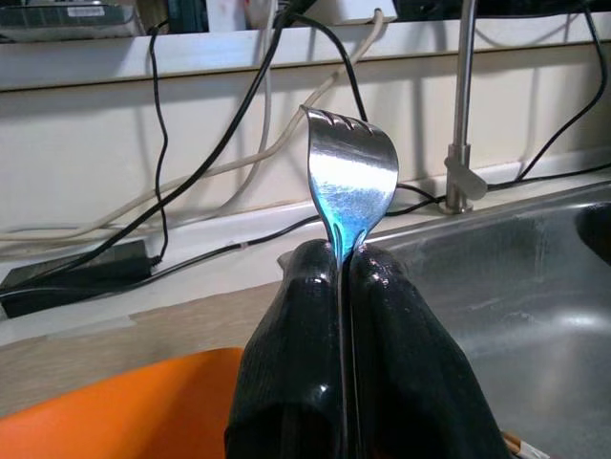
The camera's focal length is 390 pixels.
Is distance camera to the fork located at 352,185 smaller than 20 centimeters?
Yes
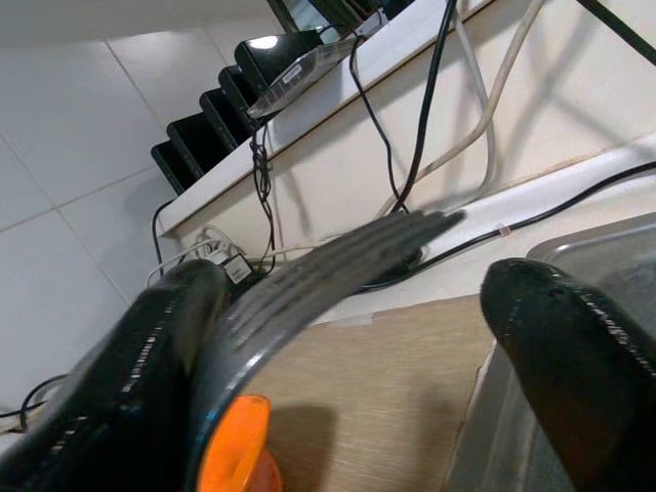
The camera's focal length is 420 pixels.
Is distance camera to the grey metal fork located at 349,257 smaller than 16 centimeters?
Yes
